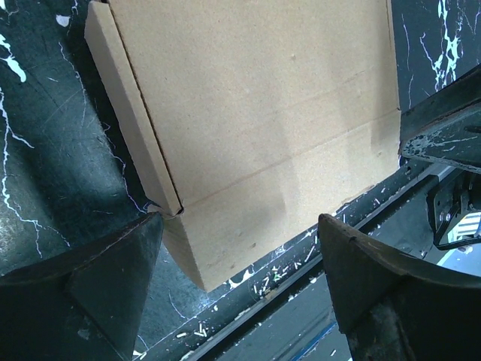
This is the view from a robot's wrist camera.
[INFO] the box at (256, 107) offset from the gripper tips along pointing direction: 0.044 m
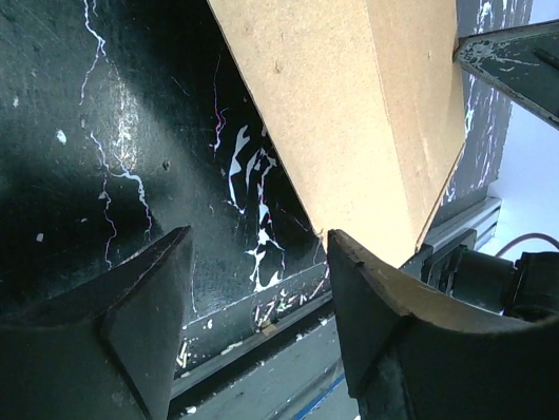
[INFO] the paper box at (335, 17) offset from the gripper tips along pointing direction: 0.044 m
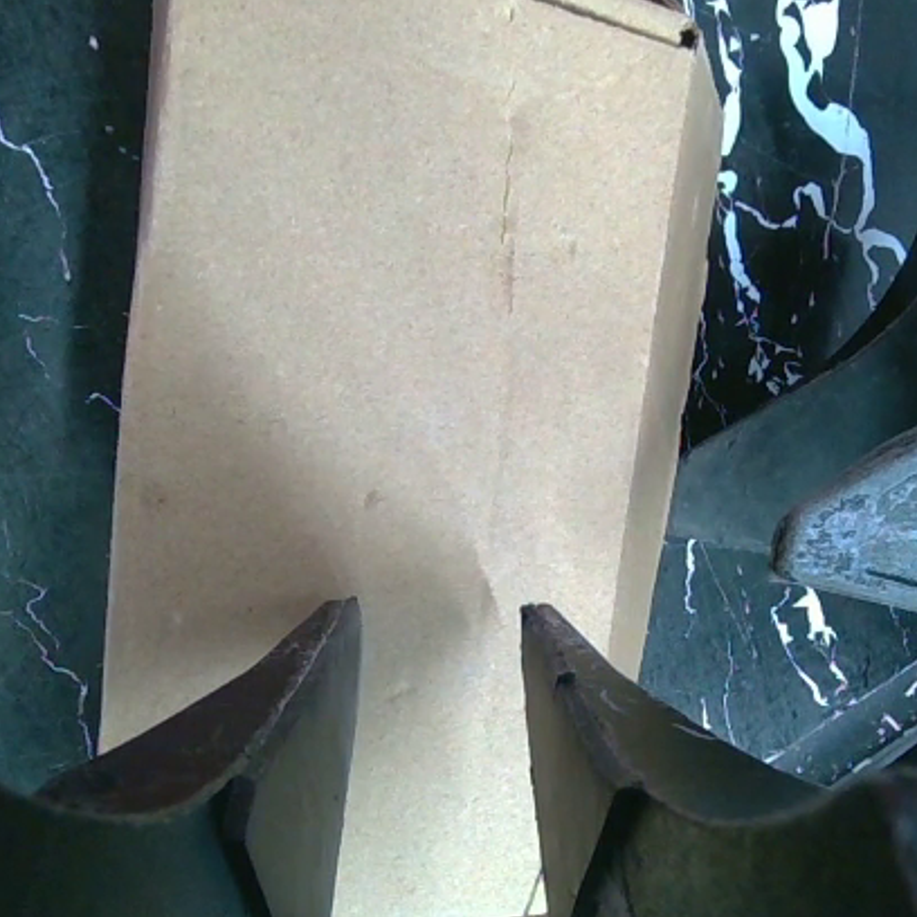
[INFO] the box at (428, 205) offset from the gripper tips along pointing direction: 0.049 m
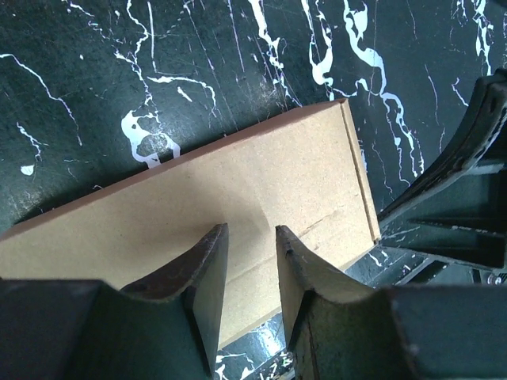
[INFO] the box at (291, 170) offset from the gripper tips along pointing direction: 0.030 m
